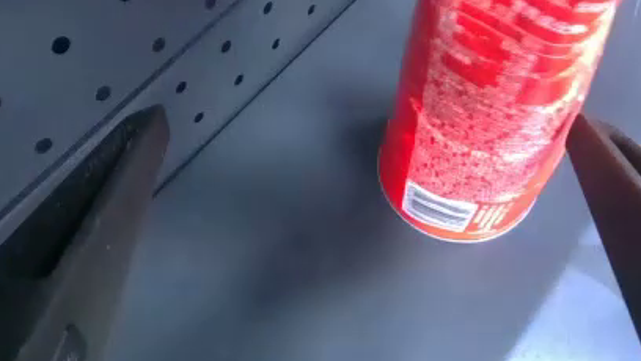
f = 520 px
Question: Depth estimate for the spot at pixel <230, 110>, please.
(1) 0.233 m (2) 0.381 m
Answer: 1

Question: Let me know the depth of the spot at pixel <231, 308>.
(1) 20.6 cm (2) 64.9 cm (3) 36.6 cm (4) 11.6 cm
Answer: 1

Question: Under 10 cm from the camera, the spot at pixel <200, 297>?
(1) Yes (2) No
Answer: 2

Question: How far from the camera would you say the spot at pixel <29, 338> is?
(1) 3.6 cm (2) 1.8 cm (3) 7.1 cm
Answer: 3

